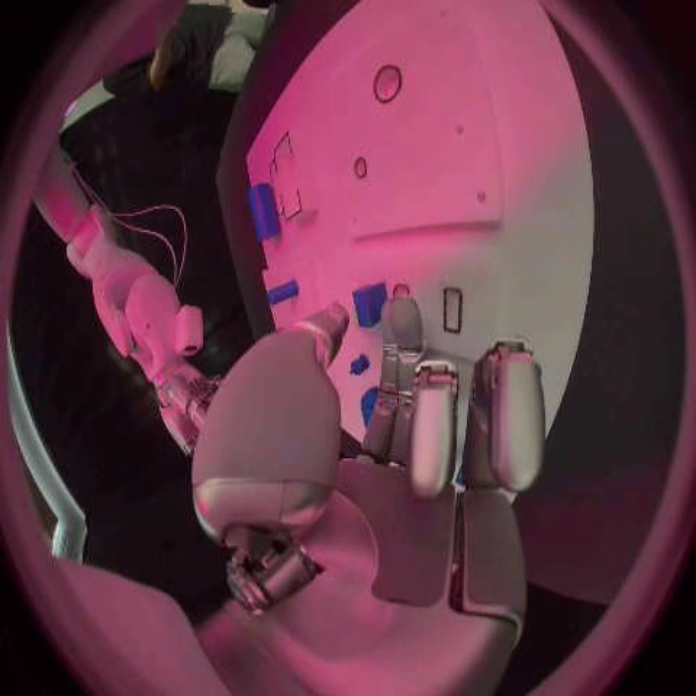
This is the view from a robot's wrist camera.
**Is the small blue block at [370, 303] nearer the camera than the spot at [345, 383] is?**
yes

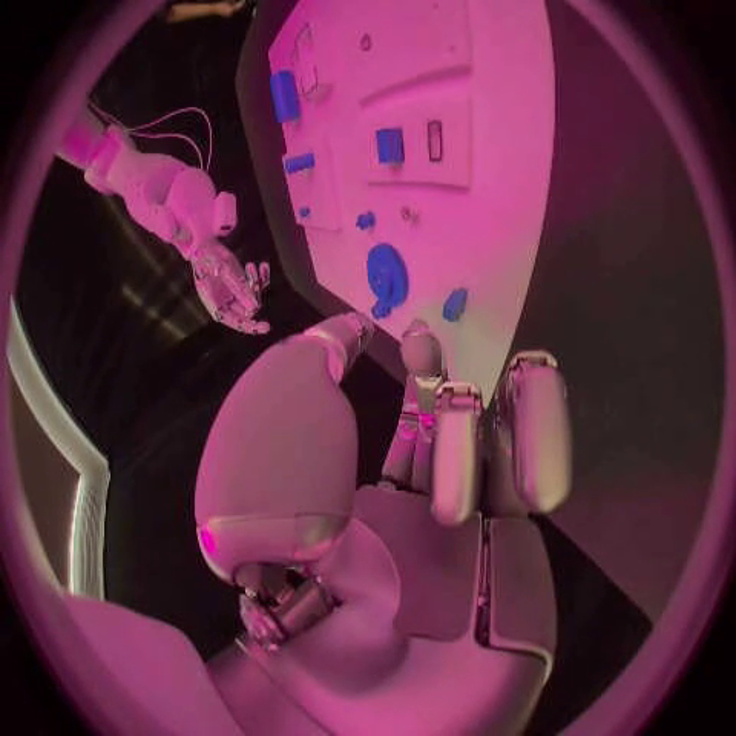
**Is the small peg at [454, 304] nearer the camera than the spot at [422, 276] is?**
yes

